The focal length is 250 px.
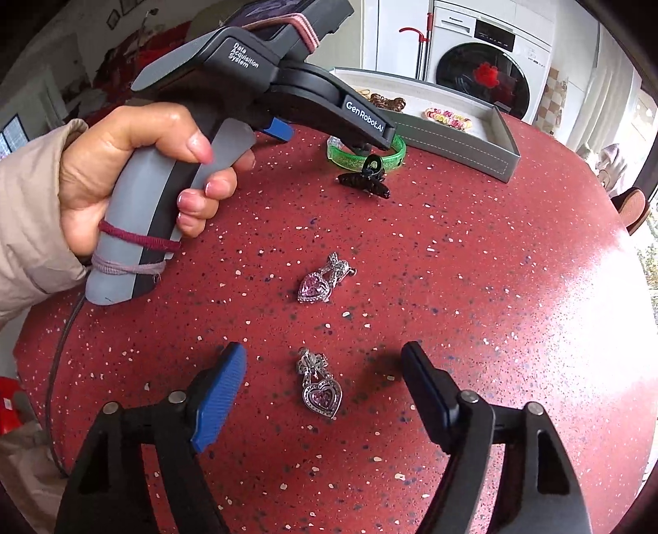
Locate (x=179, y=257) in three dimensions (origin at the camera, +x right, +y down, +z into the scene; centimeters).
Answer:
(-10.4, -1.6, 16.2)

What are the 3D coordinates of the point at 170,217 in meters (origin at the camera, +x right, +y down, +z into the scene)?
(-0.075, -0.032, 0.107)

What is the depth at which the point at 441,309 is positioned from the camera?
0.444ft

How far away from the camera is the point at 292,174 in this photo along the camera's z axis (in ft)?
0.670

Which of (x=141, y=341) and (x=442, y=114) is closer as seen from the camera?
(x=141, y=341)

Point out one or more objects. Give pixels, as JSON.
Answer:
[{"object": "beige padded sleeve", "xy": [24, 213]}]

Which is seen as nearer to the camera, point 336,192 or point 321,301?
point 321,301

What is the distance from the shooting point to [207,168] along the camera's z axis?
11.1 centimetres

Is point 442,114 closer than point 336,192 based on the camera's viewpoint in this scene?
No

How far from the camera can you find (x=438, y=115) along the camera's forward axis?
241mm

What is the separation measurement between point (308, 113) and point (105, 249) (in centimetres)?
11.5

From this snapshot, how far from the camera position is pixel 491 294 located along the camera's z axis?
0.138 m

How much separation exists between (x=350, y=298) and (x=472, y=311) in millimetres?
76

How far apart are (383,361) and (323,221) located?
0.102 m

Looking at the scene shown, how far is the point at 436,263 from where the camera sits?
5.97 inches

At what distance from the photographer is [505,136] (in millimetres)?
216

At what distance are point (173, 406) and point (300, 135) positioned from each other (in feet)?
0.879

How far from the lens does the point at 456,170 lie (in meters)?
0.208
